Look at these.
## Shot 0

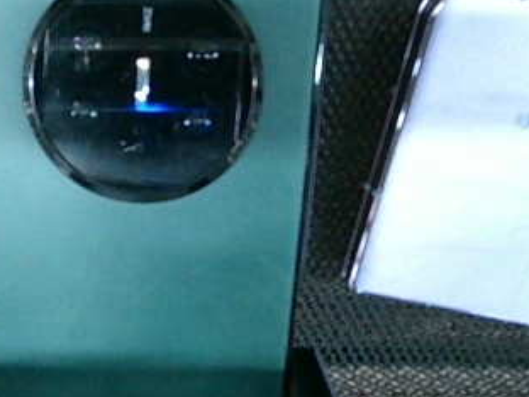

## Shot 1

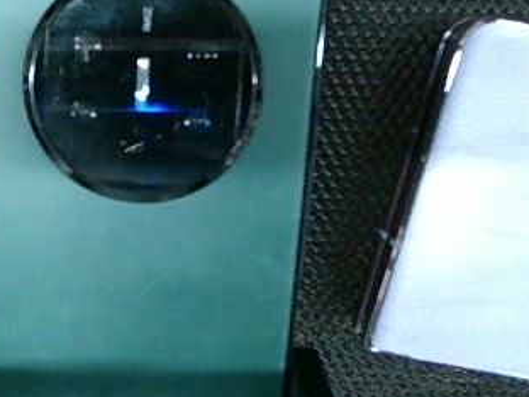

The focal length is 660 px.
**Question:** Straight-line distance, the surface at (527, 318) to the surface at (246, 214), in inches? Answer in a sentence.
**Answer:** It comes to 3.1 in.

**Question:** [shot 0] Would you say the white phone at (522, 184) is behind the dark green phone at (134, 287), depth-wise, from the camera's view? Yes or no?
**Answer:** Yes

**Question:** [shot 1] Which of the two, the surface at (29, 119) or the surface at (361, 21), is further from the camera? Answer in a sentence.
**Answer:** The surface at (361, 21) lies farther out.

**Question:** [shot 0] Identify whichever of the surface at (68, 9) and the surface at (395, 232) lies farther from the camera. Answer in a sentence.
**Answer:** It would be the surface at (395, 232).

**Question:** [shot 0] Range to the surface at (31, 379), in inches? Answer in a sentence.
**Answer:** Its depth is about 5.4 in.

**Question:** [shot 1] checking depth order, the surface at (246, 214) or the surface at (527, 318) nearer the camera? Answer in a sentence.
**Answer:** The surface at (246, 214) is closer.

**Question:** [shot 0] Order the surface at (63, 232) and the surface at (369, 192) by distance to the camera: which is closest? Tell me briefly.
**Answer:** the surface at (63, 232)

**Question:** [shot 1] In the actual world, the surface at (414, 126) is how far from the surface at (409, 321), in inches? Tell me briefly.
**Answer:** Approximately 2.0 in.

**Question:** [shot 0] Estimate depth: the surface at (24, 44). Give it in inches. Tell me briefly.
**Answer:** Roughly 4.8 in from the viewpoint.

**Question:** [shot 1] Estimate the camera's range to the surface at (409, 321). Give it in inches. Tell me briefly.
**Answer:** Depth: 6.6 in.

